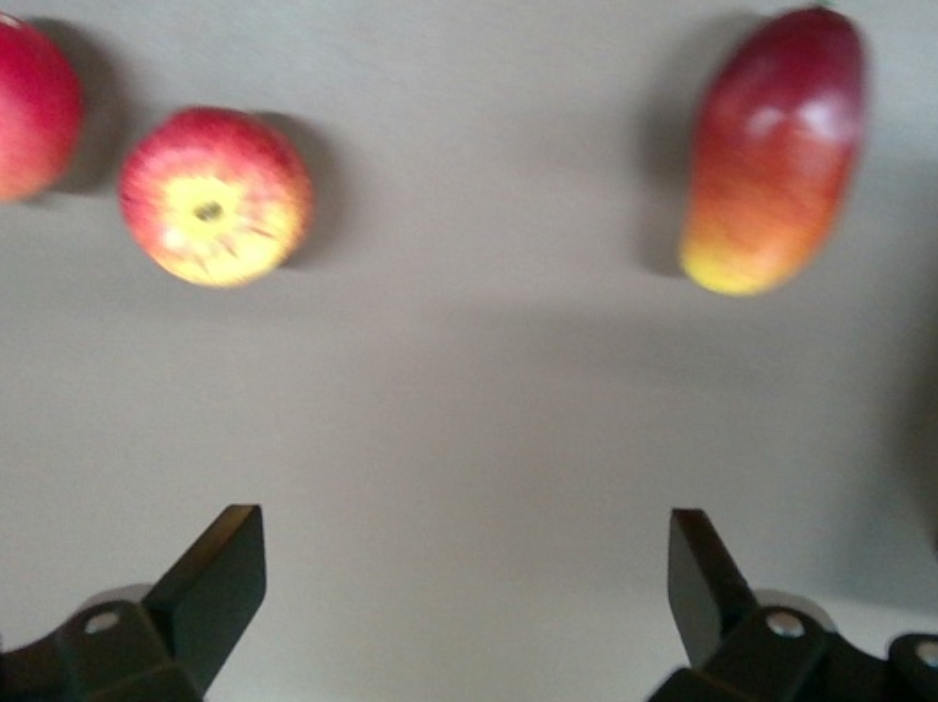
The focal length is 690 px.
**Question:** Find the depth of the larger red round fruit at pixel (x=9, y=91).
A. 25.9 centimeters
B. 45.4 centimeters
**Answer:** A.

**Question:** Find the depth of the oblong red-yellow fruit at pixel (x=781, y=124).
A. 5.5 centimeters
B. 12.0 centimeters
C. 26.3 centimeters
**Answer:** C.

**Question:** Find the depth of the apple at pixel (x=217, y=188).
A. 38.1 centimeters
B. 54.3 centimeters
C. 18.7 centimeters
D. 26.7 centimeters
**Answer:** D.

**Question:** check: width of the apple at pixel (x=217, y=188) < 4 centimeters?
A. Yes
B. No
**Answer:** B.

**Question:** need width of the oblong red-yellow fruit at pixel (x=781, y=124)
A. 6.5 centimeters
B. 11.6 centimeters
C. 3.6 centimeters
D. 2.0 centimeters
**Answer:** A.

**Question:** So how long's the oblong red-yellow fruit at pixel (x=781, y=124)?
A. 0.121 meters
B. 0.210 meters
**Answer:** A.

